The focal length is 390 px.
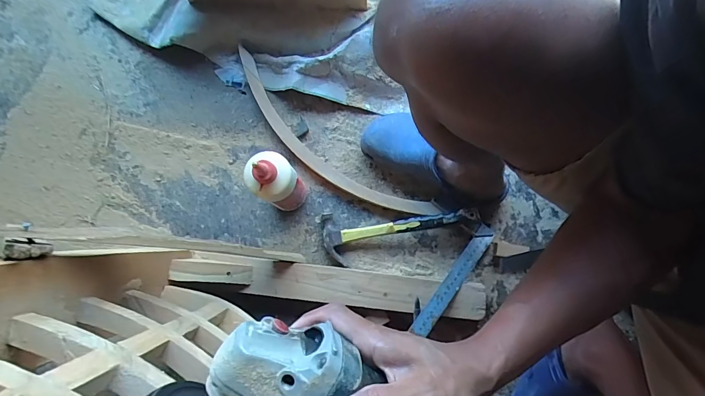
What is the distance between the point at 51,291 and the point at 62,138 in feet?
1.630

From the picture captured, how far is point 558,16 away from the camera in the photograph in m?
0.230

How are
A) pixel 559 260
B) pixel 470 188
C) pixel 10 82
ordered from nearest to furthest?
pixel 559 260
pixel 470 188
pixel 10 82

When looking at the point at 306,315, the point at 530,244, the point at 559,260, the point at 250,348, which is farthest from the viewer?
the point at 530,244

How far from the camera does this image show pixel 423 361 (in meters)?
0.279

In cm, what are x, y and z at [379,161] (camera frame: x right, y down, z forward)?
(4.6, -6.3, 67.1)

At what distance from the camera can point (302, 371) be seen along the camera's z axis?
25.0 centimetres

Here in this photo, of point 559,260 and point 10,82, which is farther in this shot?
point 10,82

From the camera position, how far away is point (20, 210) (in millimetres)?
697

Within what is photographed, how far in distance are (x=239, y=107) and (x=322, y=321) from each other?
53.2 centimetres

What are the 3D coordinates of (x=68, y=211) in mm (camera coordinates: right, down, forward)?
(-507, 24, 700)

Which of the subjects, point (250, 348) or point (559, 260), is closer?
point (250, 348)

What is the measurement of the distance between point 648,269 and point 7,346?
52.0cm

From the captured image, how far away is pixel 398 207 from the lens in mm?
678

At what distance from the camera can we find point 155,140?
0.721m

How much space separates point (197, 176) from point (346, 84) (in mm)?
318

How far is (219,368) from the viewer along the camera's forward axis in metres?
0.250

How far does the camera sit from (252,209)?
702 millimetres

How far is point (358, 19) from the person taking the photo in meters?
0.744

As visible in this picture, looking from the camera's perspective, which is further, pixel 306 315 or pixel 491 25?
pixel 306 315

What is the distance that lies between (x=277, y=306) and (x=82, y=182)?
16.77 inches

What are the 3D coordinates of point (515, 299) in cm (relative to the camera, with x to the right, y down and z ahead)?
(13.7, 8.5, 33.0)

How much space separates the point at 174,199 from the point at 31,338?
0.412 m
